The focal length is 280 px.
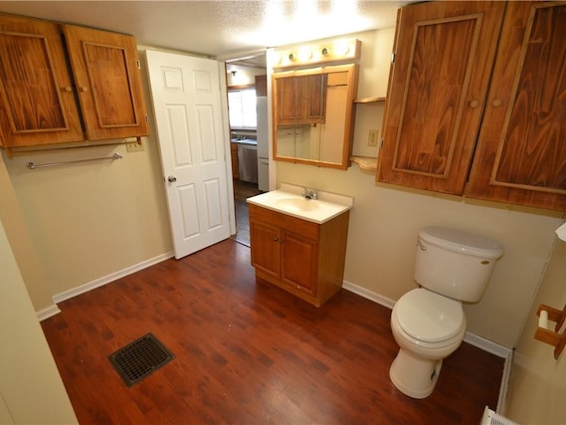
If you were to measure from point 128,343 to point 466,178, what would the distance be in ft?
7.82

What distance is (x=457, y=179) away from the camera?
5.06 ft

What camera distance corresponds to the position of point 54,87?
1.80 m

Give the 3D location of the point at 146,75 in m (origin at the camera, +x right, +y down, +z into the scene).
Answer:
(-1.21, -1.22, 2.45)

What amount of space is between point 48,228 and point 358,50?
2.71 metres

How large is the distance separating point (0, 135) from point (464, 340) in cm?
333

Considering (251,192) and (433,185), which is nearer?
(433,185)

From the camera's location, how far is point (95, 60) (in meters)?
1.93

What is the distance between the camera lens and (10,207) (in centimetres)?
186

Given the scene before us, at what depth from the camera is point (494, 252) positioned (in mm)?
1582

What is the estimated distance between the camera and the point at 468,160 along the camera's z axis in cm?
149

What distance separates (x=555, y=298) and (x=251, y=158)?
4919mm

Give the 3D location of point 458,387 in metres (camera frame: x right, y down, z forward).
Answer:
(1.04, 1.04, 1.67)

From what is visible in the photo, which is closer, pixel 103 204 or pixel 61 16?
pixel 61 16

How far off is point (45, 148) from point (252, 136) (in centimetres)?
423

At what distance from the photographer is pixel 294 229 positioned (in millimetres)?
2187

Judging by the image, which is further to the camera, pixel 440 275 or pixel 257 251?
pixel 257 251

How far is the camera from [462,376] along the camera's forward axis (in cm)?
174

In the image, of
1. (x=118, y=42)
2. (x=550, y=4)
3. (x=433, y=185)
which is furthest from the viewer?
(x=118, y=42)

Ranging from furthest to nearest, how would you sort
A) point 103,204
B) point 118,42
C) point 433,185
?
1. point 103,204
2. point 118,42
3. point 433,185

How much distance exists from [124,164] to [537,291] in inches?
125

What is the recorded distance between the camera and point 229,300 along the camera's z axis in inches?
94.5

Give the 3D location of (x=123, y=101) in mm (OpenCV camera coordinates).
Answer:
(-1225, -856, 2124)
